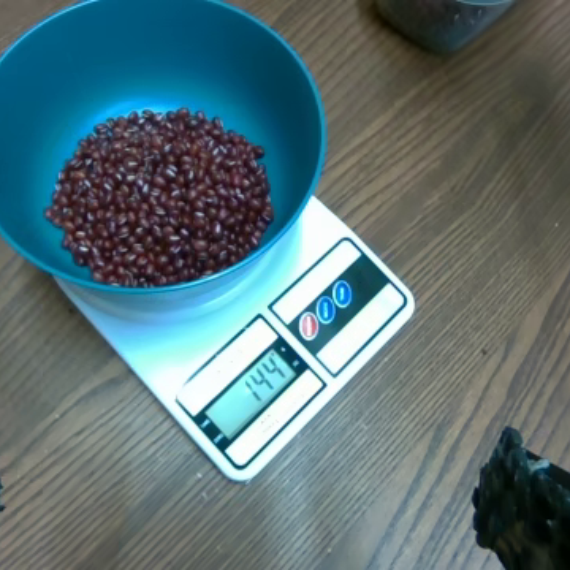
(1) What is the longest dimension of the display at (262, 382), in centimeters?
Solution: Tip to tip, the display at (262, 382) measures about 5.2 cm.
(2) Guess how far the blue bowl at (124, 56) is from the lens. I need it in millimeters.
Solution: From the viewpoint of this photo, the blue bowl at (124, 56) is 293 mm away.
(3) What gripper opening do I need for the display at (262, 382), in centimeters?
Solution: The span of the display at (262, 382) from edge to edge is 2.1 cm.
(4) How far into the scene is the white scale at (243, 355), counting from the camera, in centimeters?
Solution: The depth of the white scale at (243, 355) is 29.1 cm.
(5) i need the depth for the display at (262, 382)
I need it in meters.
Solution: The estimated depth of the display at (262, 382) from the camera is 0.290 m.
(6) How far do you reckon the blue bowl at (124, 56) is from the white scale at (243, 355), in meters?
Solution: The straight-line distance between the blue bowl at (124, 56) and the white scale at (243, 355) is 0.184 m.
